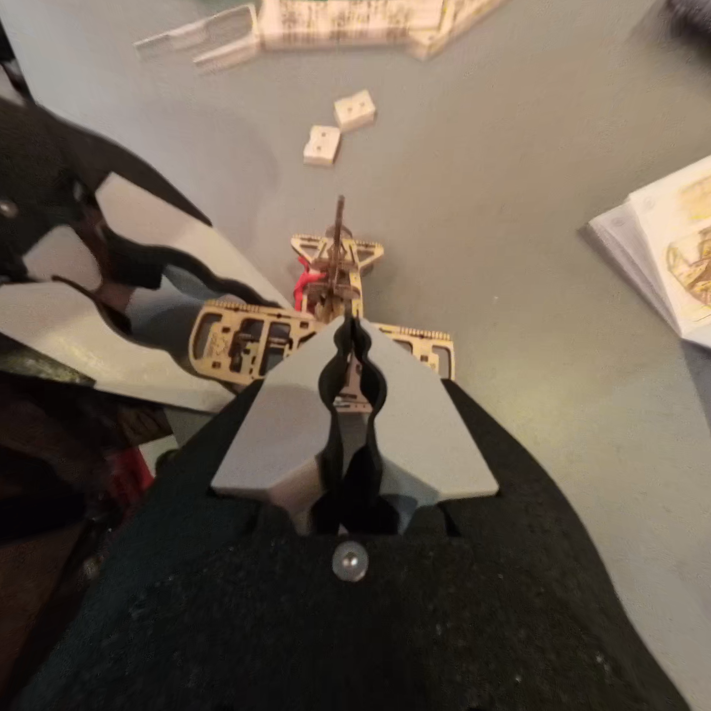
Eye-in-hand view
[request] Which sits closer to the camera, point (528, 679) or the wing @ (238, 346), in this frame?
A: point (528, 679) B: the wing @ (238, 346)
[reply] A
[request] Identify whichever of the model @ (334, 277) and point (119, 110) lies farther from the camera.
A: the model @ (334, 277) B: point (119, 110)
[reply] B
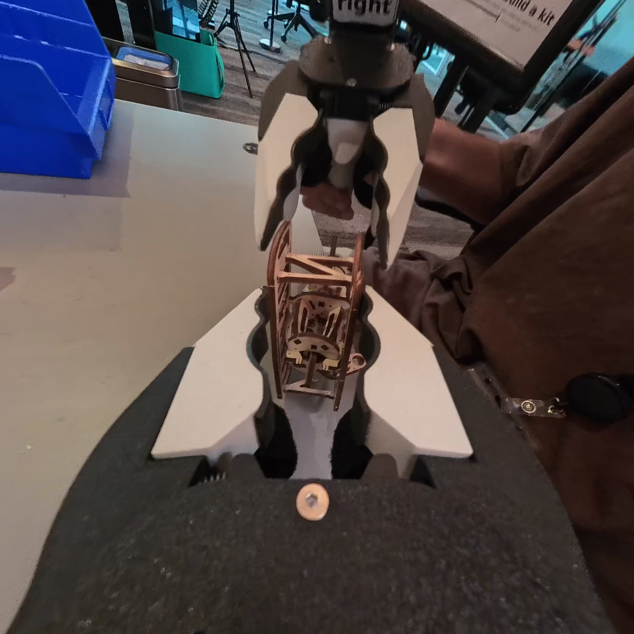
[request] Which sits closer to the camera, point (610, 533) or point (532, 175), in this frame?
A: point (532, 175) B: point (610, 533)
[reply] B
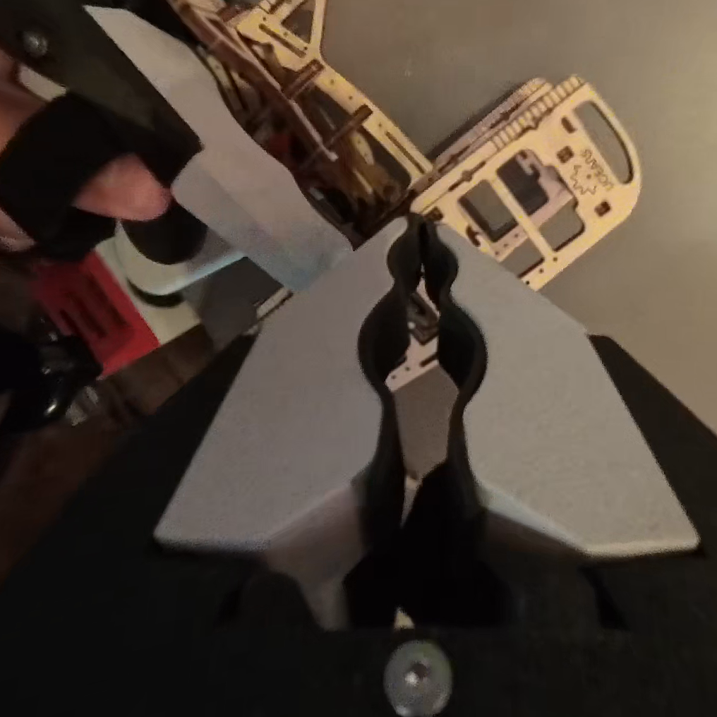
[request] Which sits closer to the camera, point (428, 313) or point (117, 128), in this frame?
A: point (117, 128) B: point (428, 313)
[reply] A
